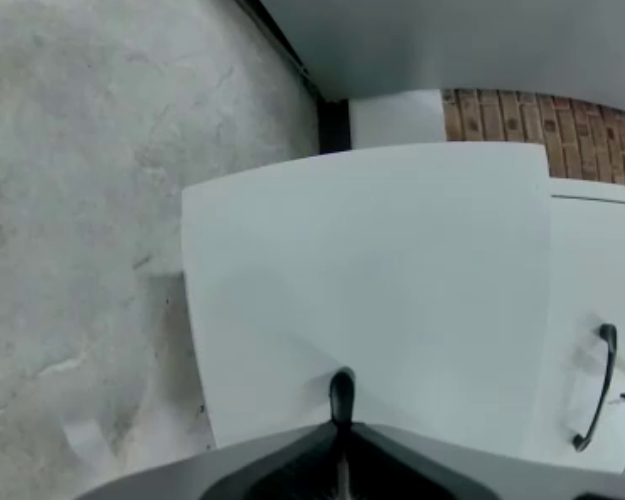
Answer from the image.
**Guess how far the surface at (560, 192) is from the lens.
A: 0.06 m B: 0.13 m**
B

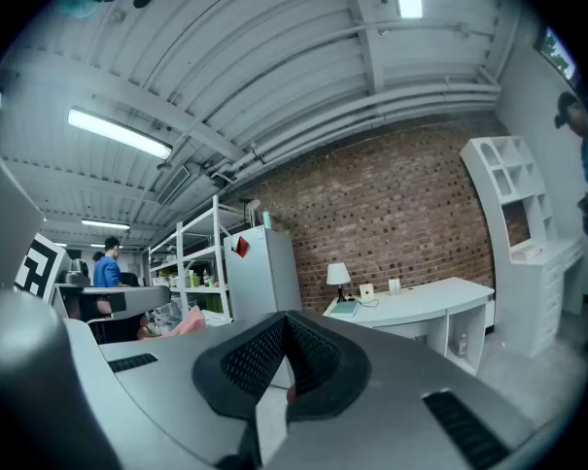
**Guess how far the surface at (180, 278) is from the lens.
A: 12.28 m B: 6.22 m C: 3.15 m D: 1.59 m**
D

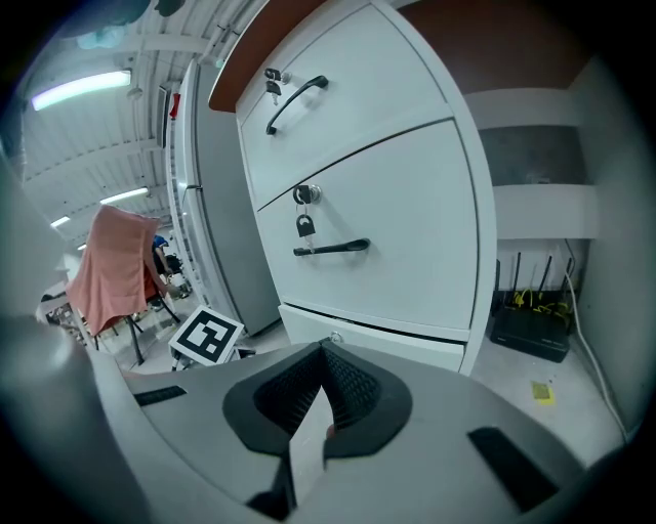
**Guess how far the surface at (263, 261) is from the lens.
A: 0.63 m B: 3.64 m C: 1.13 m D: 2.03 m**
A

